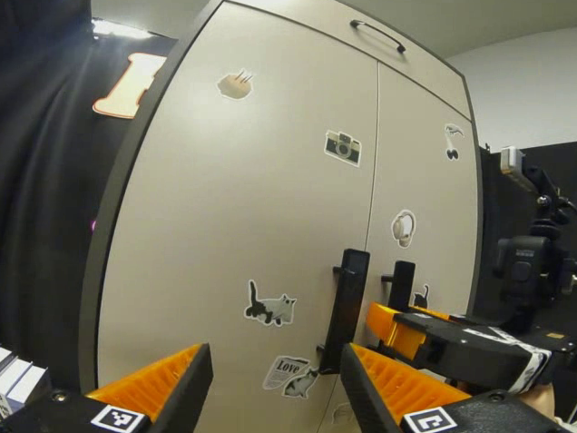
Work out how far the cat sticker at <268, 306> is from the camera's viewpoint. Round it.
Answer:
Relative to the camera, the cat sticker at <268, 306> sits at a depth of 10 inches.
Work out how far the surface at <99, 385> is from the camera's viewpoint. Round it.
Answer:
Relative to the camera, the surface at <99, 385> sits at a depth of 7 inches.
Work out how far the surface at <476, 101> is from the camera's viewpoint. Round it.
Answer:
Relative to the camera, the surface at <476, 101> sits at a depth of 53 inches.
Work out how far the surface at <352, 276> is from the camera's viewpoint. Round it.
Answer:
Relative to the camera, the surface at <352, 276> sits at a depth of 10 inches.
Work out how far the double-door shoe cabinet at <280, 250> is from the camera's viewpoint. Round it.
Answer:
Relative to the camera, the double-door shoe cabinet at <280, 250> sits at a depth of 11 inches.
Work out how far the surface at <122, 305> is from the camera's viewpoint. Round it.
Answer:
Relative to the camera, the surface at <122, 305> sits at a depth of 8 inches.
